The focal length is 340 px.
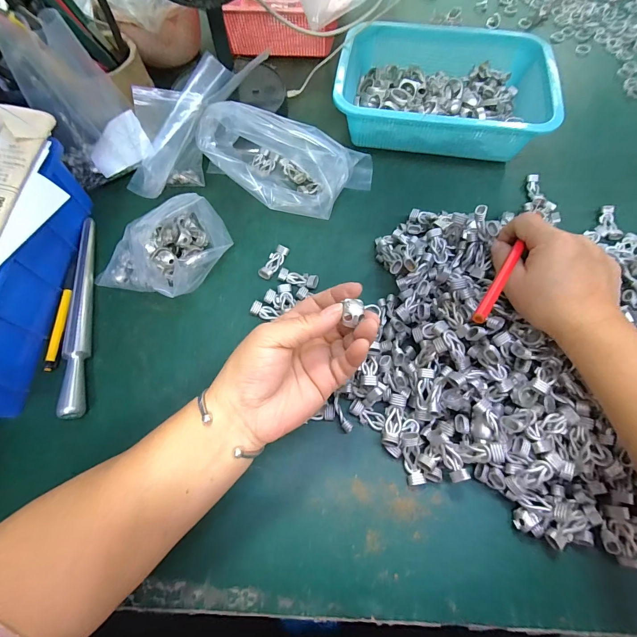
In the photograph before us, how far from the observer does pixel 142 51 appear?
0.51 meters

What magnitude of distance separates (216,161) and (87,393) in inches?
11.37

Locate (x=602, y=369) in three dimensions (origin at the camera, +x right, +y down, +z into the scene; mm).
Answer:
(196, 35, 237)

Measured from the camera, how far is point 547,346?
0.30 meters

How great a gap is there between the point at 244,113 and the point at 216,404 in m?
0.32

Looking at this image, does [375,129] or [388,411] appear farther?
[375,129]

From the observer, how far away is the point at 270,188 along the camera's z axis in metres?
0.42

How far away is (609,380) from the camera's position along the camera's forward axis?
234mm

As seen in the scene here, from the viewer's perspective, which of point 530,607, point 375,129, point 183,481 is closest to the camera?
point 183,481

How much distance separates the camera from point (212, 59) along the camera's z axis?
0.44 metres

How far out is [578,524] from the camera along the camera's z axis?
0.900ft

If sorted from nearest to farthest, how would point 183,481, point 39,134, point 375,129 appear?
point 183,481, point 39,134, point 375,129

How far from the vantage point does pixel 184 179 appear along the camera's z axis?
1.478 feet

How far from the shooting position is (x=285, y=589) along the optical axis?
10.85 inches

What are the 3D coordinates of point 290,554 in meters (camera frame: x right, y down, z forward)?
(-0.023, 0.196, 0.286)

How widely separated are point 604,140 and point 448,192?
254 millimetres

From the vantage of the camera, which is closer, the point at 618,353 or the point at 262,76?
the point at 618,353

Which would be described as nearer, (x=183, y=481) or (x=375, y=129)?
(x=183, y=481)

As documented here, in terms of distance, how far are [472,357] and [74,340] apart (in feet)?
1.27

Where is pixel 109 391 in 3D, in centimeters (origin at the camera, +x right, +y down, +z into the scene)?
(-21.2, 7.4, 34.8)

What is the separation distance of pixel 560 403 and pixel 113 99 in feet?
1.84

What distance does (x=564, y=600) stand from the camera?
0.877 ft

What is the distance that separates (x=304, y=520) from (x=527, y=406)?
0.21 meters
